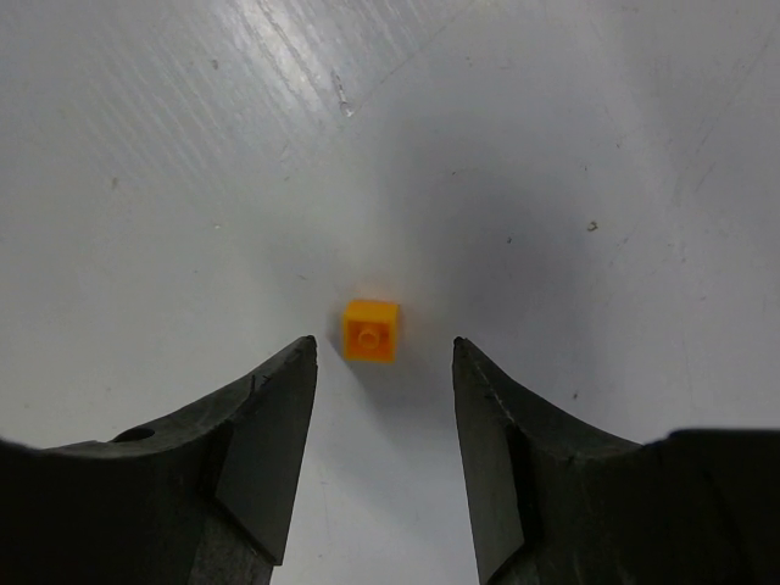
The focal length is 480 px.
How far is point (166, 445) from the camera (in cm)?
6.8
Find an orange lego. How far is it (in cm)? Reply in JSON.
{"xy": [369, 319], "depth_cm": 14.7}
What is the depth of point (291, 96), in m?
0.127
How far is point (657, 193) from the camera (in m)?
0.126
